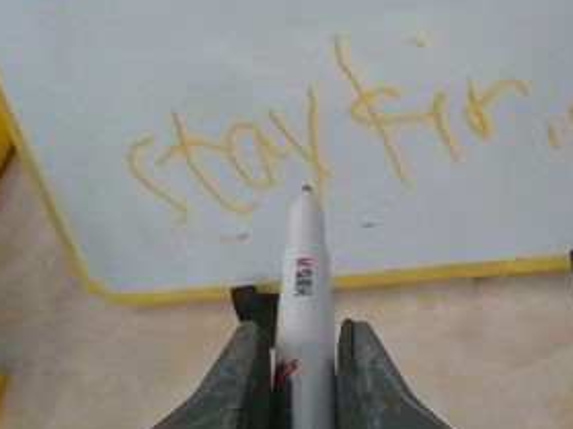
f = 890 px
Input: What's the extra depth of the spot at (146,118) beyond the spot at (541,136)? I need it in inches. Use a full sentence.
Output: Compared with the spot at (541,136), the spot at (146,118) is farther from the lens by 3.1 in.
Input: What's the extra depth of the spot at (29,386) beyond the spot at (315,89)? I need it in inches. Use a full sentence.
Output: Compared with the spot at (315,89), the spot at (29,386) is farther from the lens by 5.6 in.
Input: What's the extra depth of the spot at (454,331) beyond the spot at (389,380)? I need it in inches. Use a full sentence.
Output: Compared with the spot at (389,380), the spot at (454,331) is farther from the lens by 10.5 in.
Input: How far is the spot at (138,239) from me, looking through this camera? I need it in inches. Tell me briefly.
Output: The spot at (138,239) sits 17.2 in from the camera.
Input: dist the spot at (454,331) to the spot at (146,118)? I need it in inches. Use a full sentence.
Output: Measured point to point, the spot at (454,331) and the spot at (146,118) are 6.5 in apart.
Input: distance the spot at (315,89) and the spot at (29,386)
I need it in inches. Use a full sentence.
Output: Between the spot at (315,89) and the spot at (29,386), the distance is 10.0 in.
